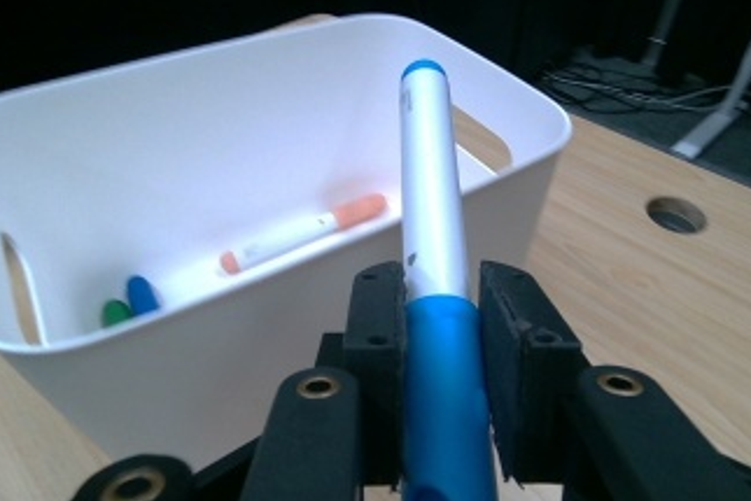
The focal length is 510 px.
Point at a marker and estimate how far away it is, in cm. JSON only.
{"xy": [295, 234], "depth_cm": 37.6}
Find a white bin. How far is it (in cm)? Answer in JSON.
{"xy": [131, 164], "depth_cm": 29.8}
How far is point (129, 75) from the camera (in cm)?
26.9
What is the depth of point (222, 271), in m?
0.359
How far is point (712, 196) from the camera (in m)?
0.445
